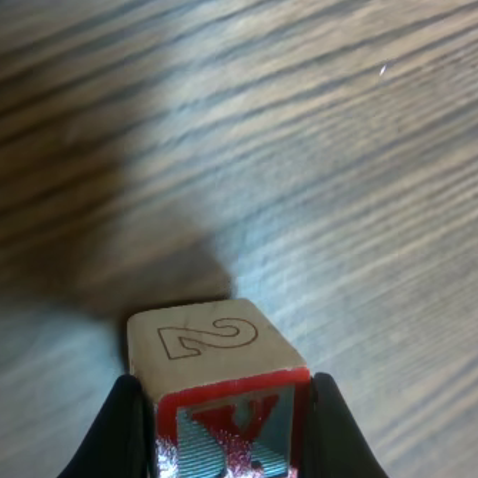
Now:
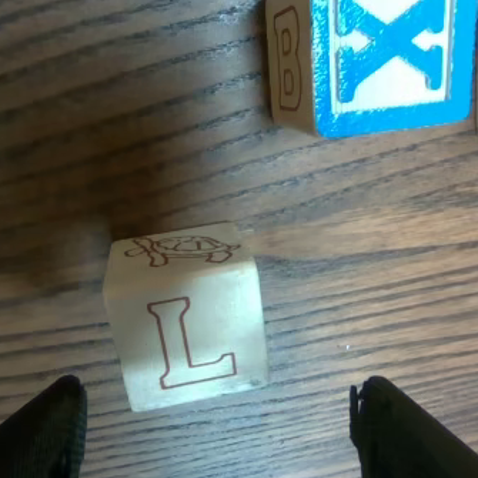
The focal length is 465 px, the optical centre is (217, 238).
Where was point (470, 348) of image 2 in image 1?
[259, 103]
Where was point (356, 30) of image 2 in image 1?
out of view
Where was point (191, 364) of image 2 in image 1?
out of view
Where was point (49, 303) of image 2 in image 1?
out of view
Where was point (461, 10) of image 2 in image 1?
out of view
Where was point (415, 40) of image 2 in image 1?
out of view
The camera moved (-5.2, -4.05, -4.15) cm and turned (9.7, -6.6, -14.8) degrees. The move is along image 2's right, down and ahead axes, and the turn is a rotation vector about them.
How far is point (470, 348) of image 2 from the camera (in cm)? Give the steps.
Match in image 1: (259, 103)
Lens distortion: small
With the camera's turn undone = (259, 103) rotated by (-9.7, 6.6, 14.8) degrees = (334, 204)
Parallax in y = 204 - 348 = -144 px
Pixels from centre = 204 - 238 = -34 px
Depth = (focal length × move down - pixels from centre × move ahead) / parallax = (465 × (-4.05) - (-34) × (-4.15)) / (-144) = (-1883.25 - 141.1) / (-144) = -2024.35 / (-144) = 14.1 cm
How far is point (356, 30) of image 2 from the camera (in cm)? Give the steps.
Match in image 1: out of view, so can't triangulate
Depth by eye ≈ 7.7 cm
